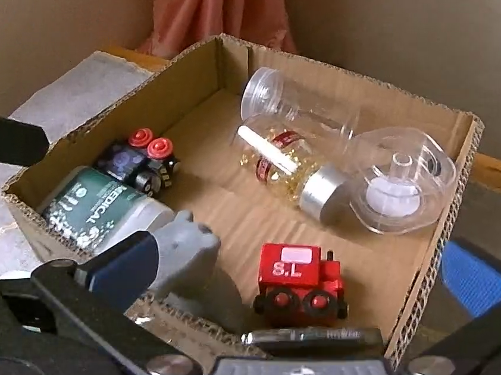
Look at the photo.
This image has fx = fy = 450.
Prompt: In terms of width, is the bottle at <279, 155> larger than 7 cm?
Response: Nope.

Prompt: From the camera's view, to reach the cardboard box at <190, 101>, which way must the bottle travel horizontally?
Response: Left.

